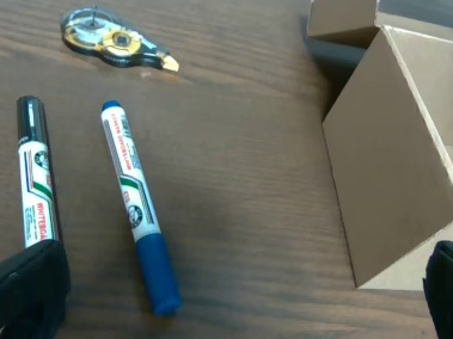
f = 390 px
Input: Distance from the jaw tips to the blue marker at [139, 207] along the approach axis?
Output: 4.0 inches
Input: Tell me the sideways distance I'd have to cover to line up with the blue marker at [139, 207].
Output: 2.3 inches left
